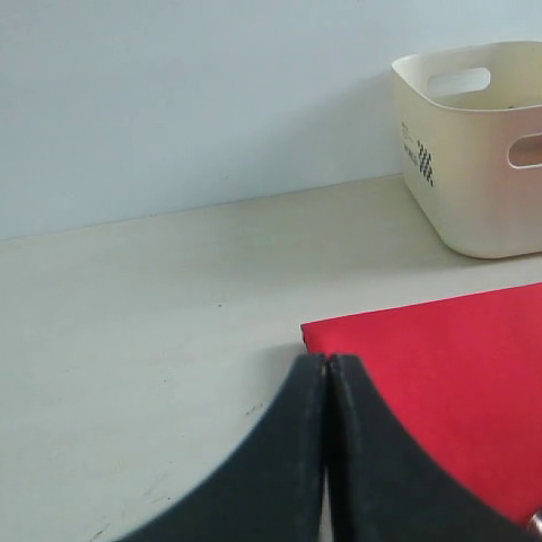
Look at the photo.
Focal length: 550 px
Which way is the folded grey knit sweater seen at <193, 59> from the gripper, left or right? There isn't a folded grey knit sweater in this view.
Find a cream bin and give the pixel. <521, 169>
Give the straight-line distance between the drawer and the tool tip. I don't see the drawer anywhere in the frame.
